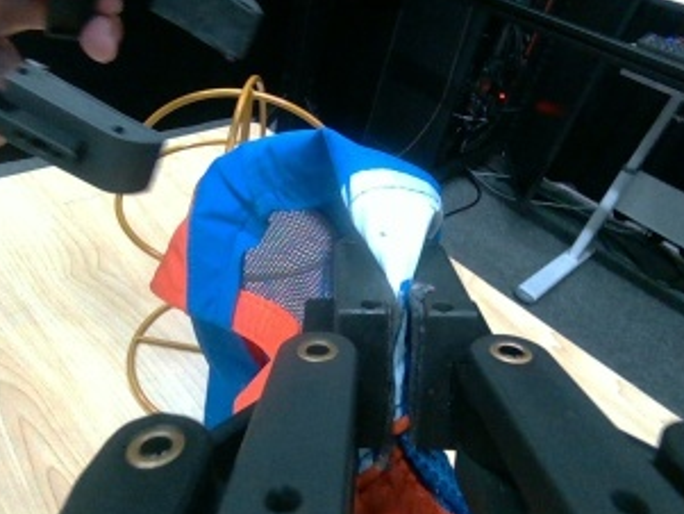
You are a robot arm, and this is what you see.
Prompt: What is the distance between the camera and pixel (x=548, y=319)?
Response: about 153.9 centimeters

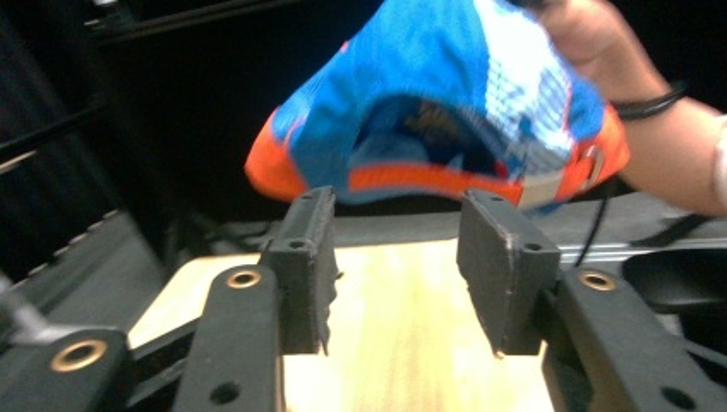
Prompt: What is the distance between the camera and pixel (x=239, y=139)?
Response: about 161.5 centimeters

